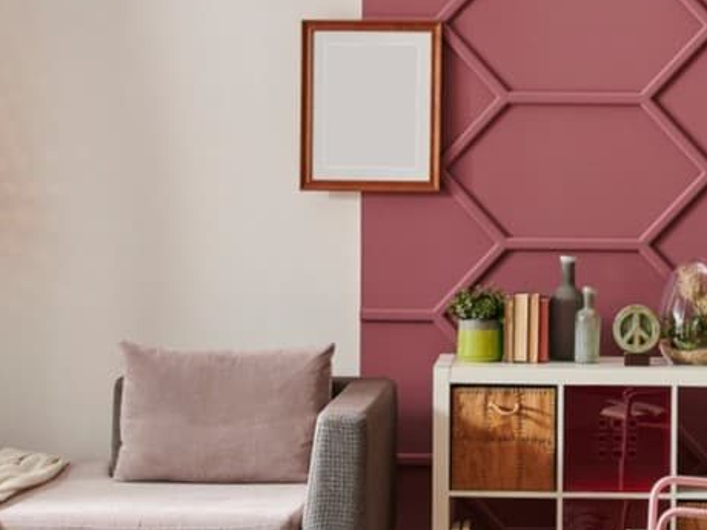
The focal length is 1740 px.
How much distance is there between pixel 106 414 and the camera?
211 inches

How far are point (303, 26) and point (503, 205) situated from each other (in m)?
0.81

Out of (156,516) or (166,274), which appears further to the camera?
(166,274)

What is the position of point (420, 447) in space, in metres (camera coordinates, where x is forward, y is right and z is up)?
(5.29, 0.20, -0.56)

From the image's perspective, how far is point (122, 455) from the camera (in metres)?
4.92

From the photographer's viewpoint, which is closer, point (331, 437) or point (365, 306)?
point (331, 437)

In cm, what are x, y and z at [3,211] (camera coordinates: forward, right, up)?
(533, -107, 16)

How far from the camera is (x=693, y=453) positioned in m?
5.22

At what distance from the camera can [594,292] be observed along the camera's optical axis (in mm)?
4936

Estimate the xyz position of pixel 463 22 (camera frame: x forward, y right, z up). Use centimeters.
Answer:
(524, 33, 73)

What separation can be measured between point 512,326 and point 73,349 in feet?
4.52

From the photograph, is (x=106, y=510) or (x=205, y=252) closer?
(x=106, y=510)

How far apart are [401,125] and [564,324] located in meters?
0.79

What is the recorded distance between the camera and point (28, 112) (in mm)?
5321

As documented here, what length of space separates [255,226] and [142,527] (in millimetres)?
1220

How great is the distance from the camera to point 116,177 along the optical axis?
532 cm

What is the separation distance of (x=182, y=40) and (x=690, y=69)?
154 cm

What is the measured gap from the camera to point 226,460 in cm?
486

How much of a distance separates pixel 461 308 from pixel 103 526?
47.5 inches

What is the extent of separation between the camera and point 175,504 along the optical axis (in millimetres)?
4497

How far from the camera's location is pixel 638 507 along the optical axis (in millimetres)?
5050
